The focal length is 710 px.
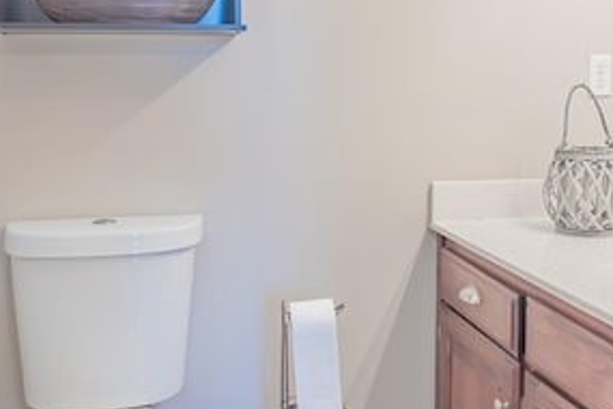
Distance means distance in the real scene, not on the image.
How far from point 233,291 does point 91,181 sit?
47 cm

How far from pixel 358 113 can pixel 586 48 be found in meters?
0.71

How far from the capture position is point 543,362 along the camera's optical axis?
4.91 feet

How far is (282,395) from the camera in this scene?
2009 millimetres

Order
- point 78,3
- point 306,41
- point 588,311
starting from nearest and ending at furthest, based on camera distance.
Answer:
point 588,311 < point 78,3 < point 306,41

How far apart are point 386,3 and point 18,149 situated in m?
1.02

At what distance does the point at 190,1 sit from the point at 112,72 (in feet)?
0.98

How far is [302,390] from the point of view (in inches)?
69.1

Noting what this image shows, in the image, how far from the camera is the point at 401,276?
203cm

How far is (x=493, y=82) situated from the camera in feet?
6.50

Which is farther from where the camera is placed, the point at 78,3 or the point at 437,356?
the point at 437,356

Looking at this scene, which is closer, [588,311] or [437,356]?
[588,311]

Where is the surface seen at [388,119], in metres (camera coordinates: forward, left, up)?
(1.94, -0.22, 0.24)

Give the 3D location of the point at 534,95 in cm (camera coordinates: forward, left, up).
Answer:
(202, -66, 31)

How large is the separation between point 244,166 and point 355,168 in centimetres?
31

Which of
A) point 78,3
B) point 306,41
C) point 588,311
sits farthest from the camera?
point 306,41

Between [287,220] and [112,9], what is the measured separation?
71 cm

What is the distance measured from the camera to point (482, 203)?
202cm

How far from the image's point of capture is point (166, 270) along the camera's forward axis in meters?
1.73

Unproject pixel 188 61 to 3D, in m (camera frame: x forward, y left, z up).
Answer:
(1.80, 0.30, 0.37)

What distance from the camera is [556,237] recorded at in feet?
5.87

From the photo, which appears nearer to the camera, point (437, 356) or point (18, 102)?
point (18, 102)

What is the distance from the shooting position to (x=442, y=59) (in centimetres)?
194
